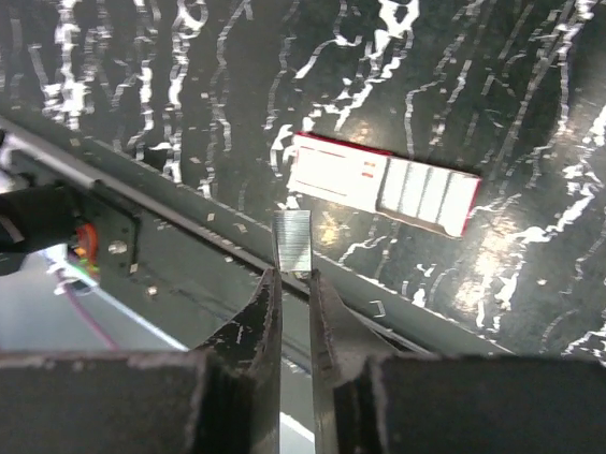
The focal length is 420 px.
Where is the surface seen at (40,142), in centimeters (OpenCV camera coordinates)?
(-28.4, -9.2, 45.2)

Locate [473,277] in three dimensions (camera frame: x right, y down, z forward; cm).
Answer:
(11.0, 3.3, 27.2)

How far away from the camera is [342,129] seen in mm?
286

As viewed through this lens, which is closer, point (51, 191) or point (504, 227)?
point (504, 227)

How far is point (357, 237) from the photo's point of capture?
30.3cm

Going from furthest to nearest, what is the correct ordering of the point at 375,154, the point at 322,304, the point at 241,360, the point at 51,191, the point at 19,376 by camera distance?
the point at 51,191 > the point at 375,154 > the point at 322,304 > the point at 241,360 > the point at 19,376

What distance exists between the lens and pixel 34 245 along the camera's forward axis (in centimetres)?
39.5

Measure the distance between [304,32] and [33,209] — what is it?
29.9 centimetres

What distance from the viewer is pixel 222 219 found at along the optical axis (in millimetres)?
374

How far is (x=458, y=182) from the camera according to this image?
25.4 centimetres

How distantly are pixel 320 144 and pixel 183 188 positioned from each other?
15.0 cm

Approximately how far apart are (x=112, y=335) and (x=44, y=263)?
5.06 inches

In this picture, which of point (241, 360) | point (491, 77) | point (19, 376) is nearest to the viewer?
point (19, 376)

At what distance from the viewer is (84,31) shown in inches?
14.77

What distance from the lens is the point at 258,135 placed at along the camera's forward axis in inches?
12.56

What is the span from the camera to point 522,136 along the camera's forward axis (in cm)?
23.7

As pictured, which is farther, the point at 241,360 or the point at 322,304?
the point at 322,304

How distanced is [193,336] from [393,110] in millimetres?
284

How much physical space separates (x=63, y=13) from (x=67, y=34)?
0.018 metres

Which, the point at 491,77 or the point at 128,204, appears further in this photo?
the point at 128,204

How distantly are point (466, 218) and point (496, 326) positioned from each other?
0.250 feet

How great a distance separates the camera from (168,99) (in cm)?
35.1

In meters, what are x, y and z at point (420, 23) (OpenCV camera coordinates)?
(0.069, -0.120, 0.245)
